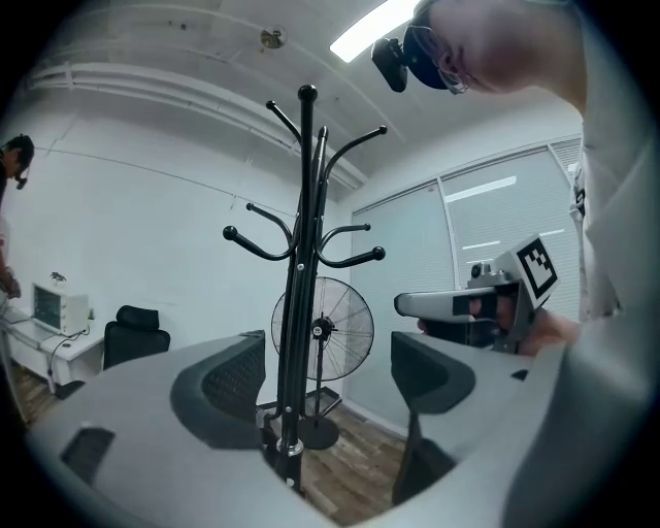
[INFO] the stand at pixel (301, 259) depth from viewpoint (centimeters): 25.3
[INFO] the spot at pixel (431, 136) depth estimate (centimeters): 126.0
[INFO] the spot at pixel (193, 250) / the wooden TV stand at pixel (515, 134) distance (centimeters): No wooden TV stand in this image.
